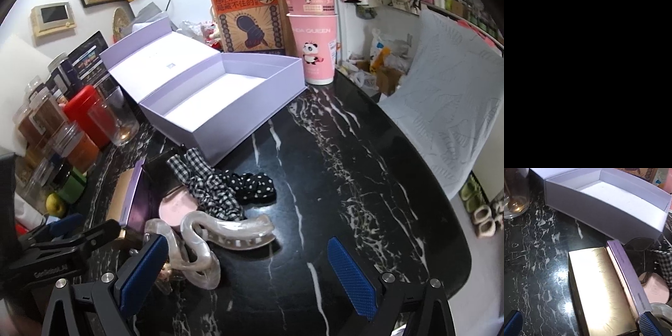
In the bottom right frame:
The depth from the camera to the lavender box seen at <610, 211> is 0.21 meters.
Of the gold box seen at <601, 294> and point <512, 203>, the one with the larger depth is point <512, 203>.
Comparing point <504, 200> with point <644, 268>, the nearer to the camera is point <644, 268>.
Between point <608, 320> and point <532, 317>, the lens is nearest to point <608, 320>.
